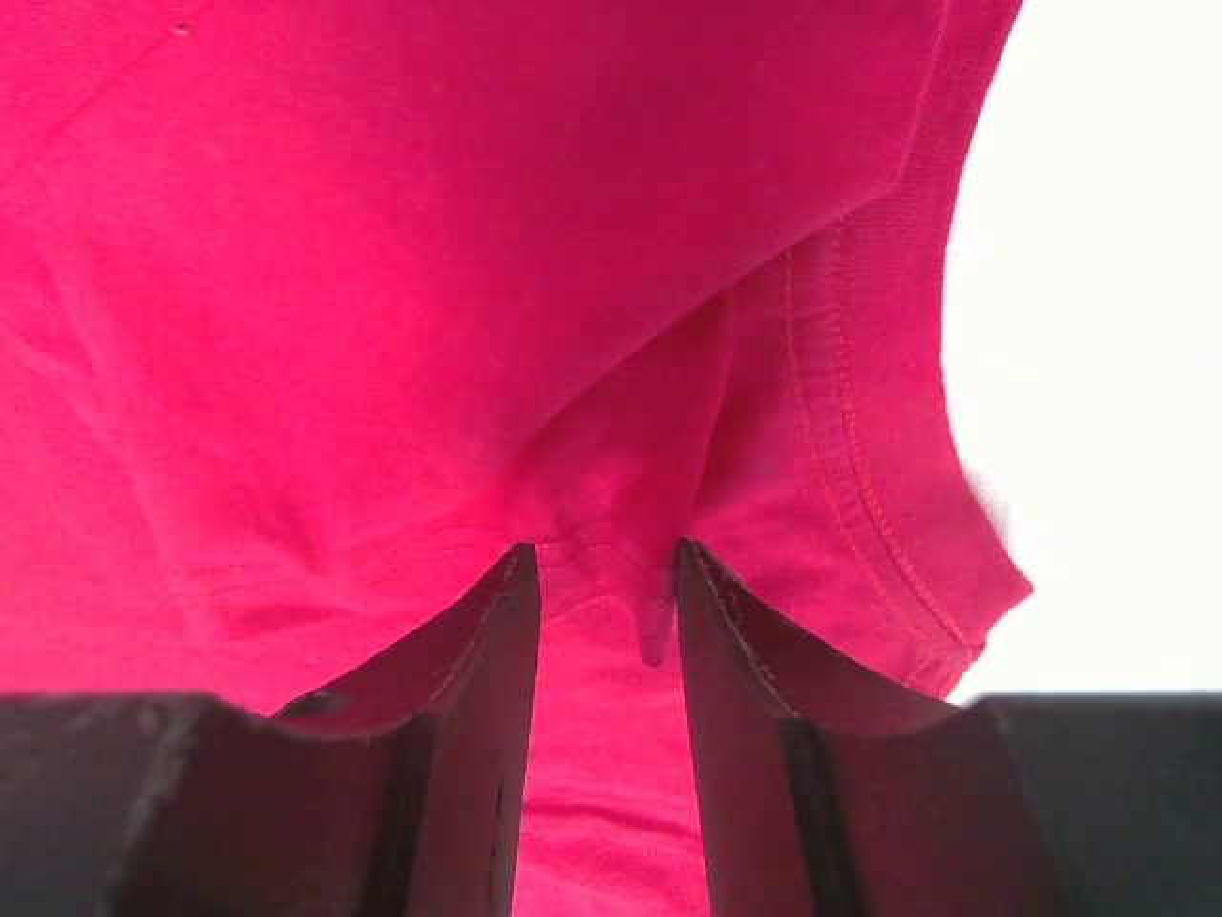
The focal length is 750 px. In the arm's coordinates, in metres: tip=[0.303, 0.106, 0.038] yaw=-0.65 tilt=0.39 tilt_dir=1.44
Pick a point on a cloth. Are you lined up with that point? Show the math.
Cloth: pixel (388, 291)
Going straight down, the gripper lands at: (625, 500)
Offset right in the image ≈ -0.049 m
Offset up in the image ≈ 0.045 m
Image right, in the arm's axes = (cos(yaw), sin(yaw)) = (cos(-0.65), sin(-0.65)) = (0.796, -0.605)
Image up, in the arm's axes = (-sin(yaw), cos(yaw)) = (0.605, 0.796)
Move = offset right × image right + offset up × image up = -0.049 × (0.796, -0.605) + 0.045 × (0.605, 0.796) = (-0.012, 0.065) m
Target = tip + move = (0.303, 0.106) + (-0.012, 0.065) = (0.291, 0.171) m
Length of the move = √((-0.012)² + 0.065²) = 0.066 m
Lined up (within 0.02 m)? 0.066 ≥ 0.02, so no
